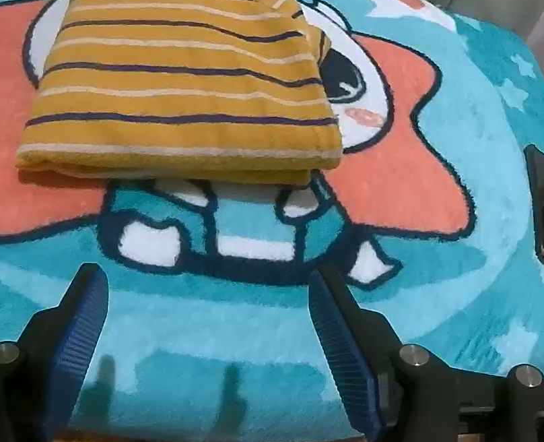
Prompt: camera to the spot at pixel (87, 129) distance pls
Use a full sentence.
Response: The spot at pixel (87, 129) is at a depth of 8.9 in.

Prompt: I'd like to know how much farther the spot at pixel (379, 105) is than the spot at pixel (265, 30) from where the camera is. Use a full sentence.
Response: From the camera, the spot at pixel (379, 105) is more distant than the spot at pixel (265, 30) by 3.5 in.

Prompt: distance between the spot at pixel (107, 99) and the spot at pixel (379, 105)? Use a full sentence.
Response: Between the spot at pixel (107, 99) and the spot at pixel (379, 105), the distance is 9.8 in.

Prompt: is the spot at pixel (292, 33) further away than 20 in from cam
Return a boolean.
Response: false

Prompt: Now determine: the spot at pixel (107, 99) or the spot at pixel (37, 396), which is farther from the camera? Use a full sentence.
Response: Between the spot at pixel (107, 99) and the spot at pixel (37, 396), the object deeper in the scene is the spot at pixel (107, 99).

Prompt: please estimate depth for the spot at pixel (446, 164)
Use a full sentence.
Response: The spot at pixel (446, 164) has a depth from the camera of 14.3 in.

